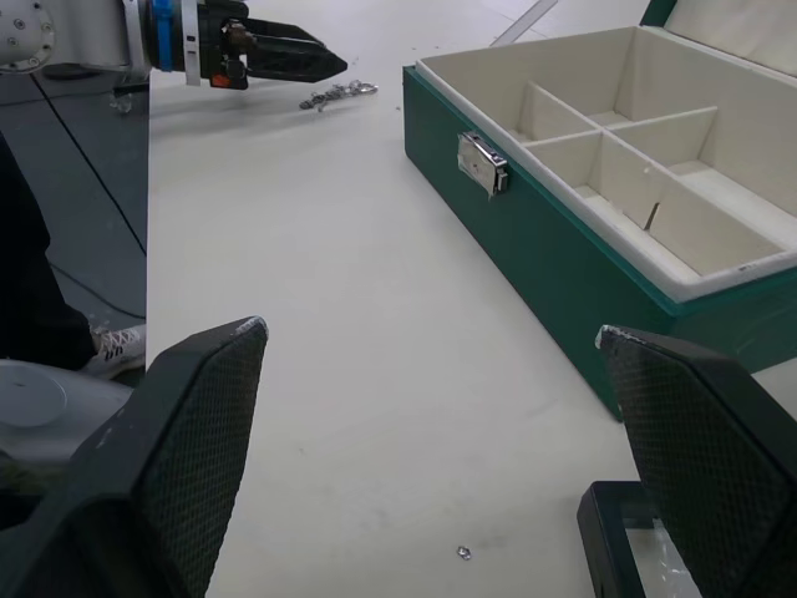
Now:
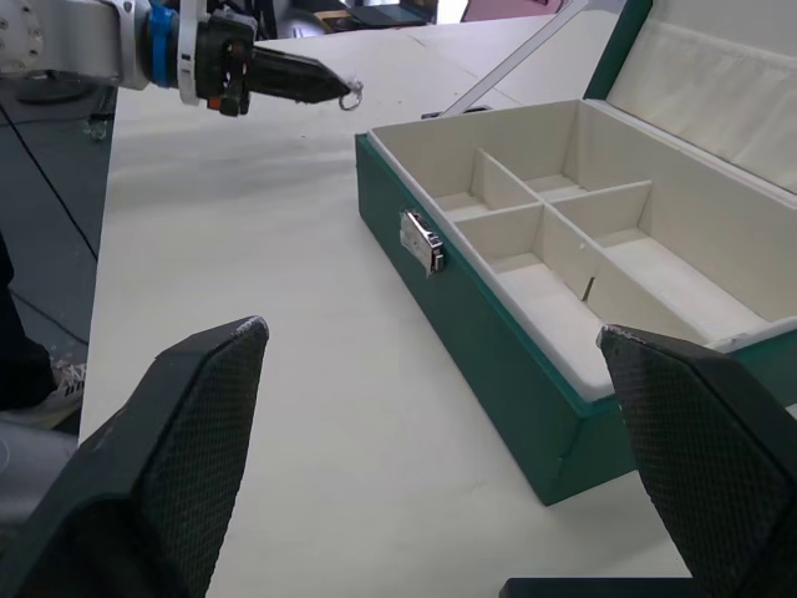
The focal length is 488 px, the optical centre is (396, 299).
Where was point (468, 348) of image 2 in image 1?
[533, 270]
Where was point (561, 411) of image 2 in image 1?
[646, 315]
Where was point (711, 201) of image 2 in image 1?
[787, 122]
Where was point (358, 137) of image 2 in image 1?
[405, 69]
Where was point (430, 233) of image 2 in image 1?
[492, 153]
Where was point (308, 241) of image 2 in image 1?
[355, 178]
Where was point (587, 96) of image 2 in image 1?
[643, 23]
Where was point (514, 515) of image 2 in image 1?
[588, 431]
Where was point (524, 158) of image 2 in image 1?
[576, 92]
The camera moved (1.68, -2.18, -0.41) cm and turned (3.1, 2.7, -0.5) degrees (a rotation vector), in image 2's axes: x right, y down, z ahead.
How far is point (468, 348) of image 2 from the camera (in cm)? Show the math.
Same point in image 1: (533, 270)
Lens distortion: small
Without the rotation = (533, 270) rotated by (-3.1, -2.7, 0.5) degrees = (508, 298)
Shift in y = 298 - 348 = -50 px
Pixels from centre = 298 - 299 = -1 px
Depth = (focal length * move down - pixels from centre * move ahead) / shift = (488 * (-2.18) - (-1) * (-0.41)) / (-50) = (-1063.84 - 0.41) / (-50) = -1064.25 / (-50) = 21.3 cm
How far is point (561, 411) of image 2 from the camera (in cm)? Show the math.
Same point in image 1: (646, 315)
Lens distortion: small
Without the rotation = (646, 315) rotated by (-3.1, -2.7, 0.5) degrees = (618, 343)
Shift in y = 343 - 411 = -68 px
Pixels from centre = 343 - 299 = 44 px
Depth = (focal length * move down - pixels from centre * move ahead) / shift = (488 * (-2.18) - 44 * (-0.41)) / (-68) = (-1063.84 - (-18.04)) / (-68) = -1045.8 / (-68) = 15.4 cm
